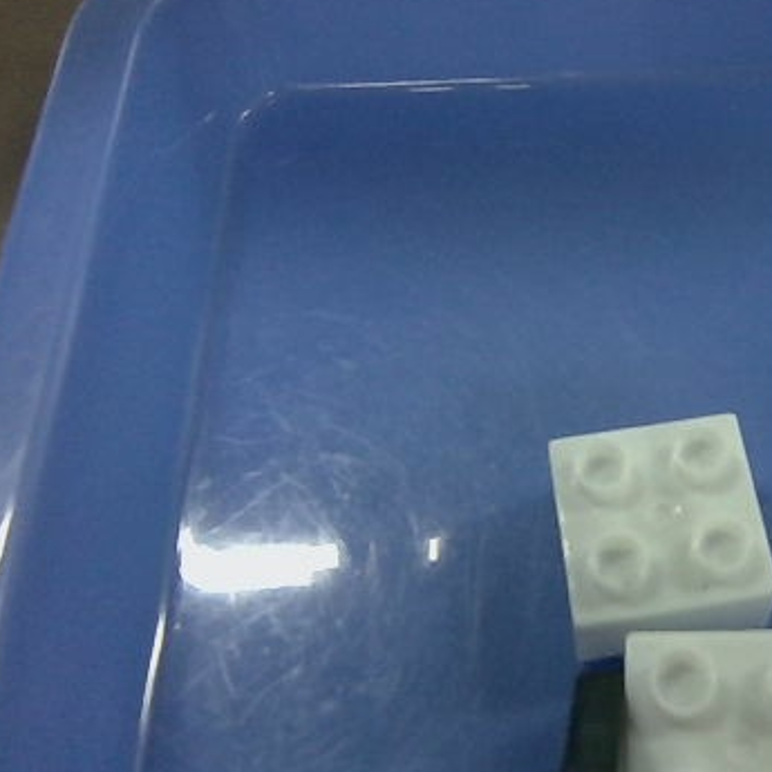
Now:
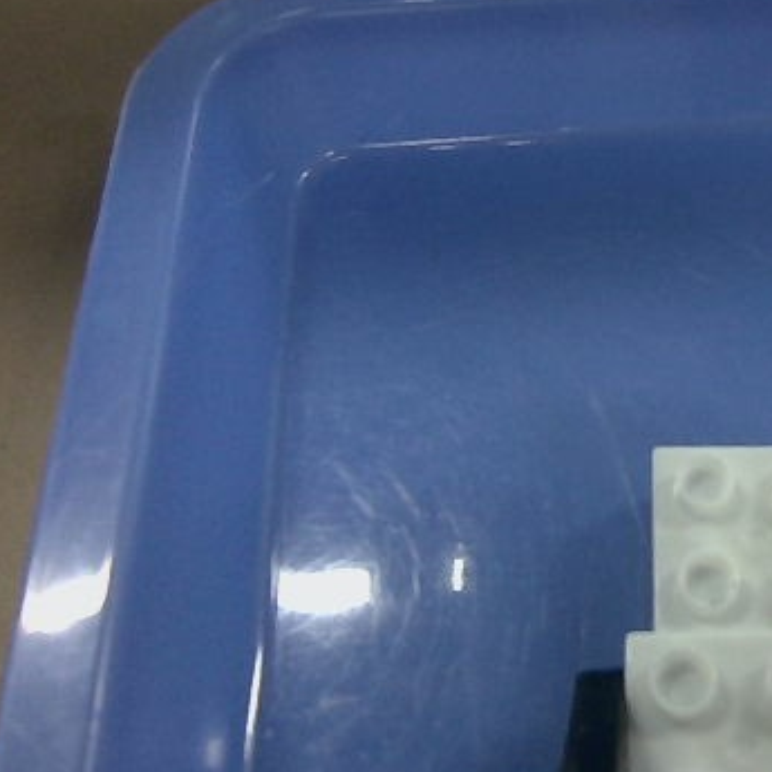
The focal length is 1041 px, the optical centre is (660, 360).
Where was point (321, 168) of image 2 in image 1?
[261, 109]
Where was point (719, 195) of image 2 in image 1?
[651, 148]
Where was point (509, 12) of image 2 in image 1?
out of view
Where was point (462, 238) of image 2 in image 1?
[397, 181]
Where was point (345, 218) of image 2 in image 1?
[285, 159]
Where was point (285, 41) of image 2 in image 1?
out of view
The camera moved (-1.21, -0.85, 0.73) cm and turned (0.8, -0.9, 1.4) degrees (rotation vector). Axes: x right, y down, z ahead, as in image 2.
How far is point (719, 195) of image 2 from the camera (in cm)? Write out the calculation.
Match in image 1: (651, 148)
Lens distortion: small
Without the rotation = (651, 148) rotated by (-0.8, 0.9, -1.4) degrees = (662, 163)
Shift in x = 662 - 719 = -57 px
Pixels from centre = 662 - 660 = 2 px
Depth = (focal length · move right - pixels from centre · move ahead) / shift = (1041 · (-1.21) - 2 · 0.73) / (-57) = (-1259.61 - 1.46) / (-57) = -1261.07 / (-57) = 22.1 cm
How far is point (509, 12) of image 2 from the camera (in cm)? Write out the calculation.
Match in image 1: out of view, so can't triangulate
Estimated depth ≈ 21.2 cm
